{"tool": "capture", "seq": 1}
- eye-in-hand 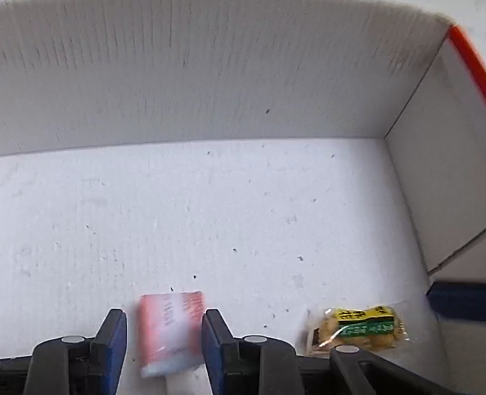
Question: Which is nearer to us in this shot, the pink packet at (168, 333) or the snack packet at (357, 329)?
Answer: The pink packet

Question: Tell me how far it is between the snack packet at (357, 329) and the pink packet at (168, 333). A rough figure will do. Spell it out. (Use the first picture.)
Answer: Nine centimetres

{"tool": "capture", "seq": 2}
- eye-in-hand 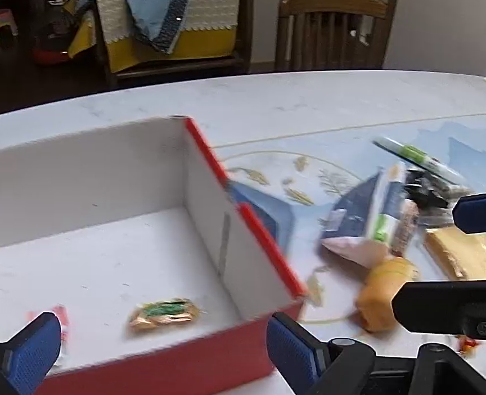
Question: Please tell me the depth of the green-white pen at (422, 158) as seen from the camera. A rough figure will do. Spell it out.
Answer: Fifty-five centimetres

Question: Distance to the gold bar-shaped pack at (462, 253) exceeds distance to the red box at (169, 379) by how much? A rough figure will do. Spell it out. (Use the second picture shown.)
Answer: Seventeen centimetres

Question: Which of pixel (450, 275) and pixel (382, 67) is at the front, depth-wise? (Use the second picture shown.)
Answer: Pixel (450, 275)

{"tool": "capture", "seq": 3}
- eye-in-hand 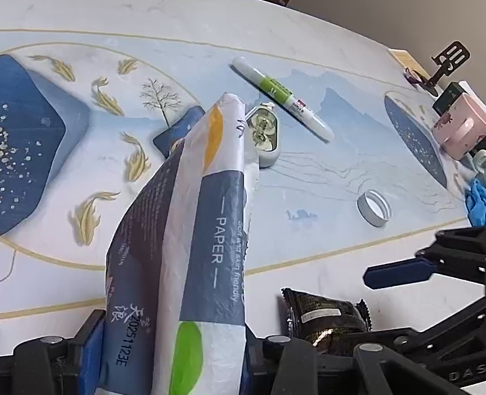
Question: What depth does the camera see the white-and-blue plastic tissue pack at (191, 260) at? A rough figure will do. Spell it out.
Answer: Eleven centimetres

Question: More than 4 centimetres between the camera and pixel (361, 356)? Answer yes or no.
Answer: Yes

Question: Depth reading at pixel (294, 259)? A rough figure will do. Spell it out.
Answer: Thirty-four centimetres

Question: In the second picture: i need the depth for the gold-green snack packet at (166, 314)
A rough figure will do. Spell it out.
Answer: Thirty-two centimetres

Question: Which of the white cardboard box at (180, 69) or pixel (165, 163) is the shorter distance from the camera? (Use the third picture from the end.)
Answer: The white cardboard box at (180, 69)

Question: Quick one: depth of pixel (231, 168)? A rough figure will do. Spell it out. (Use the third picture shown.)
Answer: Eleven centimetres

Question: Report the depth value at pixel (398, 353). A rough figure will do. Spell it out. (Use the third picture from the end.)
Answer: Twenty-one centimetres

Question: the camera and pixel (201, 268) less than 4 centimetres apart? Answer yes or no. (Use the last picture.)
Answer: No

